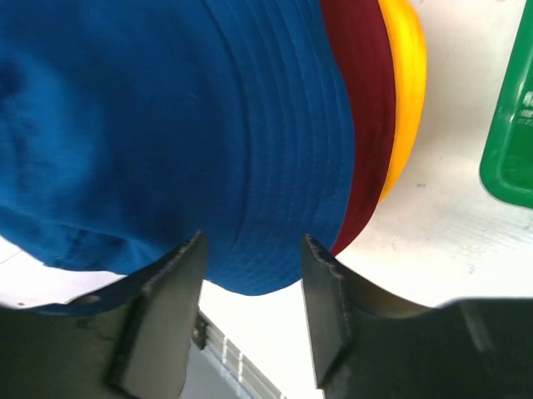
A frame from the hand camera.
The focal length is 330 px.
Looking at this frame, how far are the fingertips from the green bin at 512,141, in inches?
Roughly 6.0 in.
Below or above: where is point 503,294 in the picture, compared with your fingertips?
Below.
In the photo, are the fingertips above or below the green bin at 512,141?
Below.
